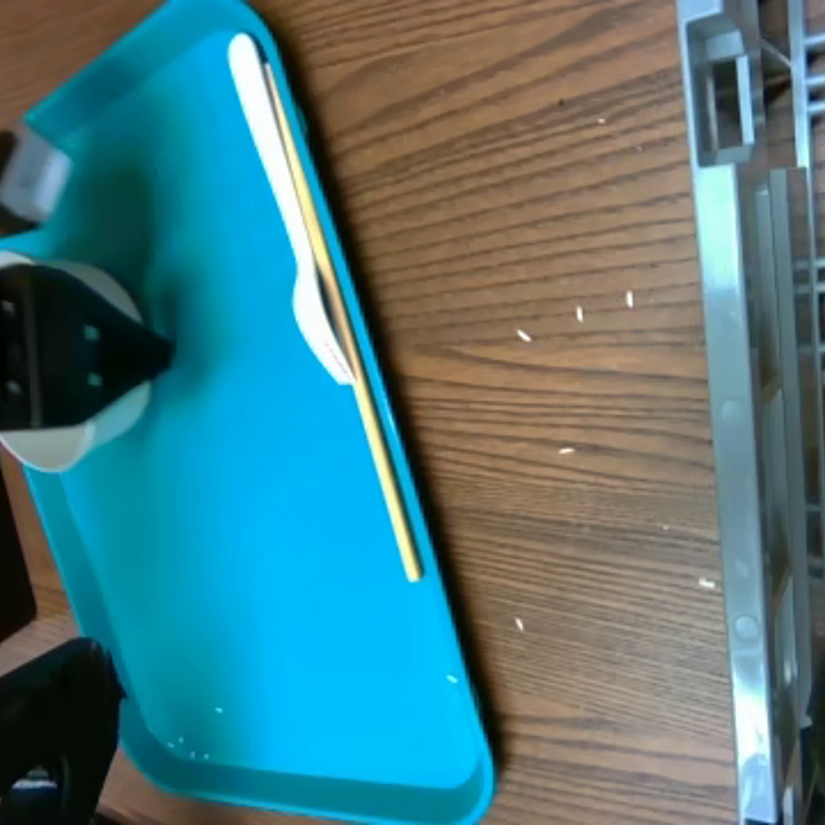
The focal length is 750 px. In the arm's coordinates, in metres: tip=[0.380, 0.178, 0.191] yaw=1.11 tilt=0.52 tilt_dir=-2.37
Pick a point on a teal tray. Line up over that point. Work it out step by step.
Teal tray: at (303, 709)
Spot straight below the gripper: (731, 383)
Gap right in the image ≈ -0.209 m
Gap up in the image ≈ -0.211 m
Image right, in the arm's axes = (cos(yaw), sin(yaw)) = (cos(1.11), sin(1.11)) = (0.445, 0.896)
Image up, in the arm's axes = (-sin(yaw), cos(yaw)) = (-0.896, 0.445)
Move = gap right × image right + gap up × image up = -0.209 × (0.445, 0.896) + (-0.211) × (-0.896, 0.445) = (0.096, -0.281) m
Target = tip + move = (0.380, 0.178) + (0.096, -0.281) = (0.476, -0.103) m
Distance to move = √(0.096² + (-0.281)²) = 0.297 m
Lined up to begin with (within 0.02 m)? 0.297 ≥ 0.02, so no
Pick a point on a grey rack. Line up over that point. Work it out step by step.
Grey rack: at (752, 49)
Spot straight below the gripper: (731, 383)
Gap right in the image ≈ 0.009 m
Gap up in the image ≈ 0.094 m
Image right, in the arm's axes = (cos(yaw), sin(yaw)) = (cos(1.11), sin(1.11)) = (0.445, 0.896)
Image up, in the arm's axes = (-sin(yaw), cos(yaw)) = (-0.896, 0.445)
Move = gap right × image right + gap up × image up = 0.009 × (0.445, 0.896) + 0.094 × (-0.896, 0.445) = (-0.080, 0.050) m
Target = tip + move = (0.380, 0.178) + (-0.080, 0.050) = (0.300, 0.228) m
Distance to move = √((-0.080)² + 0.050²) = 0.094 m
Lined up to begin with (within 0.02 m)? 0.094 ≥ 0.02, so no
